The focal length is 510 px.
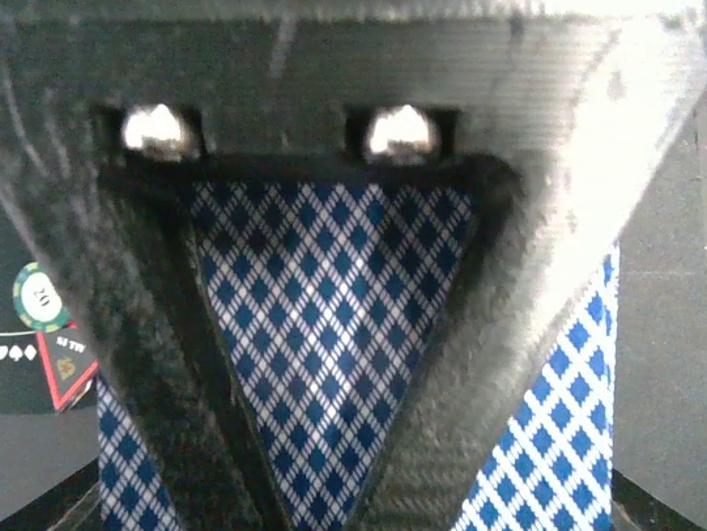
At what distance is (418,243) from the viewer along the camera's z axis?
0.065 meters

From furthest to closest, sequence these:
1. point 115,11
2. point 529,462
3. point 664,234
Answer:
point 664,234 → point 529,462 → point 115,11

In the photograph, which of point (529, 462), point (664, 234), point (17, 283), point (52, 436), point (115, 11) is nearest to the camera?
point (115, 11)

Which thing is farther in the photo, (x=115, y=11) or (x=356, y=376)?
(x=356, y=376)

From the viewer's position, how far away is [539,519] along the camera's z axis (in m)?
0.067

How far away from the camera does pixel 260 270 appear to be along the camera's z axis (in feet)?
0.221

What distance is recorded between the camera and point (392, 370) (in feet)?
0.220

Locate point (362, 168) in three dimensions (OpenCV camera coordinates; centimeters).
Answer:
(0.1, -0.9, 4.8)

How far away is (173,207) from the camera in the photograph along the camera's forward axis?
61 mm

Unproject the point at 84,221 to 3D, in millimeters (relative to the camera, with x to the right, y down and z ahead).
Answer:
(-25, -4, 46)

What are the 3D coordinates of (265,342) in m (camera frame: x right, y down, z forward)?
(-0.012, 0.010, 0.068)

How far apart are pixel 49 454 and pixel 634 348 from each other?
334 millimetres

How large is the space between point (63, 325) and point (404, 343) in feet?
0.903

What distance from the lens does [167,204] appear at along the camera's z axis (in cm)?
5.9

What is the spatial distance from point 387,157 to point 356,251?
0.075 feet

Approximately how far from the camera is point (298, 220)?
0.217 feet

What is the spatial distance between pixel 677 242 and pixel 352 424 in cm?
22.1

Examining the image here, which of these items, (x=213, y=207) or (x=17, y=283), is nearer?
(x=213, y=207)

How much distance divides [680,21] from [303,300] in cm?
4.8

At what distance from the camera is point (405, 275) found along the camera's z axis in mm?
66

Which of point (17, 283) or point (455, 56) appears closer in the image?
point (455, 56)

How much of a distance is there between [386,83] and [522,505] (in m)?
0.056

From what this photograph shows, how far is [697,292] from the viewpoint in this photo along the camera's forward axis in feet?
0.759
